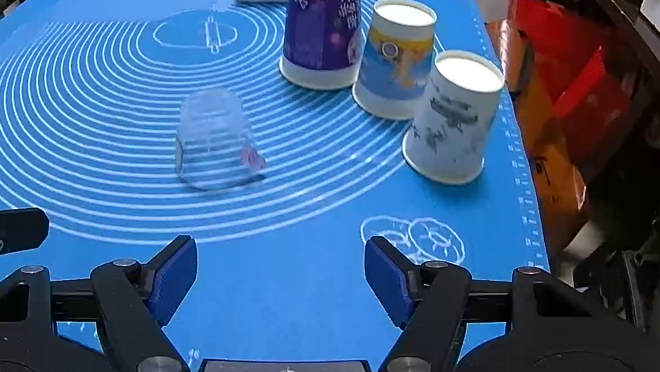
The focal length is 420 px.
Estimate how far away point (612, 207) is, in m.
0.676
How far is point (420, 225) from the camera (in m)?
0.269
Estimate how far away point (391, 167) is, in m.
0.308
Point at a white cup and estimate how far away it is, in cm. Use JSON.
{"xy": [397, 59], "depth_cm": 31.7}
